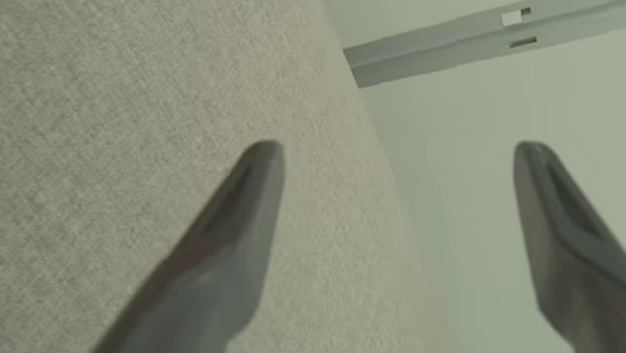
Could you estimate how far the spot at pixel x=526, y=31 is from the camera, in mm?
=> Roughly 680 mm from the viewpoint.
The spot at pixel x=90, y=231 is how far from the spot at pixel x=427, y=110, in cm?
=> Approximately 66.7 cm.
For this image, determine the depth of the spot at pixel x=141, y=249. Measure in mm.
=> Somewhere near 204 mm.
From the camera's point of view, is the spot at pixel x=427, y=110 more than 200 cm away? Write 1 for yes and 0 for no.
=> 0
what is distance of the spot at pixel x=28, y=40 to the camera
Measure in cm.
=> About 17.5 cm from the camera.
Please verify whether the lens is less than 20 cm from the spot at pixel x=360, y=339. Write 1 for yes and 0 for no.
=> 0
